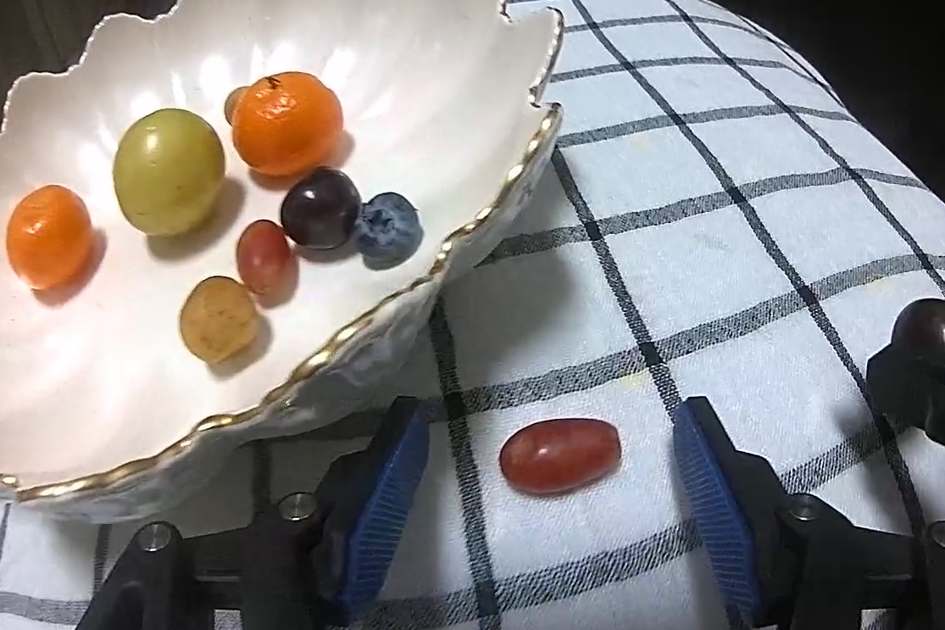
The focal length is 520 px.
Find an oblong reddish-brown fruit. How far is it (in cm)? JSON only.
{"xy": [553, 456], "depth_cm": 11.6}
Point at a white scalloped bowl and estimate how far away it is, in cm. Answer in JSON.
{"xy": [445, 73], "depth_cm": 19.7}
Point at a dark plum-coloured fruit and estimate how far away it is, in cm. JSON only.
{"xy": [318, 214], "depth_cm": 15.2}
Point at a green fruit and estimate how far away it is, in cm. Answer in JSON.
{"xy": [167, 161], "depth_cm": 13.9}
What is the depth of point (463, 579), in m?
0.107
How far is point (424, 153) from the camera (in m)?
0.188
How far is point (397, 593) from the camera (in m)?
0.104
